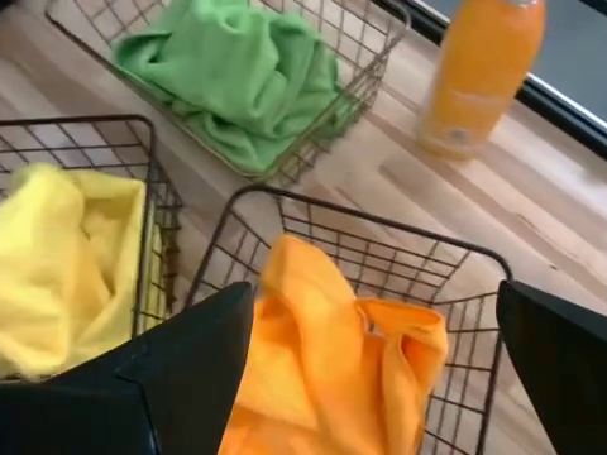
**Question:** Suppose the lens faces north horizontally: is the yellow towel at (32, 282) more to the west or east of the image centre?
**Answer:** West

**Question:** If an object sitting exactly at the photo's centre swapped places with the yellow towel at (32, 282), which way would that object move, right or left?
**Answer:** Left

